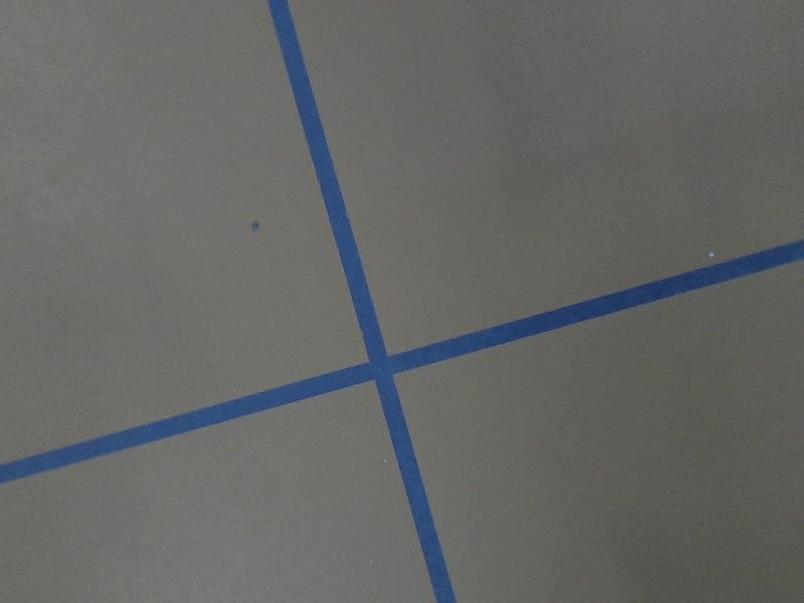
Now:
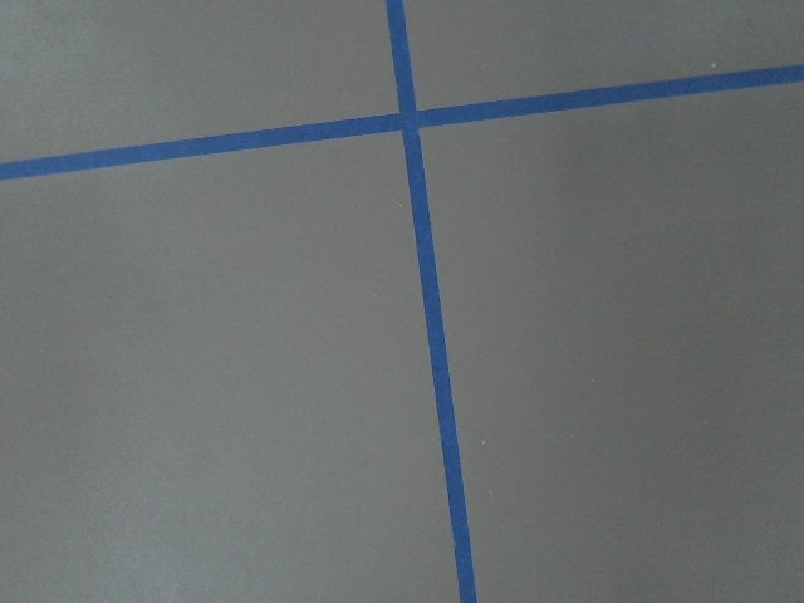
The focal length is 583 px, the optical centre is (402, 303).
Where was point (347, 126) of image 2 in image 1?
[313, 384]
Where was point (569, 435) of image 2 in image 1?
out of view
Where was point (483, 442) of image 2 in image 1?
out of view
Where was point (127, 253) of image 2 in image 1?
[99, 553]
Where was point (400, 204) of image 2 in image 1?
[384, 459]
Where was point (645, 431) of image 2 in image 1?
out of view
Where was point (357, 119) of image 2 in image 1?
[323, 376]
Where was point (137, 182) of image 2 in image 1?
[98, 477]
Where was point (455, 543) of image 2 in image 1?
out of view
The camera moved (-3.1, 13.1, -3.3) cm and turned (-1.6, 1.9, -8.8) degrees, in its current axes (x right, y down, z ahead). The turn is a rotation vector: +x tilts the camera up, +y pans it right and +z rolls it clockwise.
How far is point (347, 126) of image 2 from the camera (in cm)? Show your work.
Same point in image 1: (313, 384)
Lens distortion: small
Corrected for the turn = (313, 384) rotated by (1.6, -1.9, 8.8) degrees = (283, 352)
Disparity in y = 352 - 126 = 226 px
Pixels from centre = 352 - 303 = 49 px
Depth = (focal length × move down - pixels from centre × move ahead) / disparity = (583 × 13.1 - 49 × (-3.3)) / 226 = (7637.3 - (-161.7)) / 226 = 7799 / 226 = 34.5 cm
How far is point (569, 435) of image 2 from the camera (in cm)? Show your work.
Same point in image 1: out of view, so can't triangulate
Depth ≈ 35.8 cm
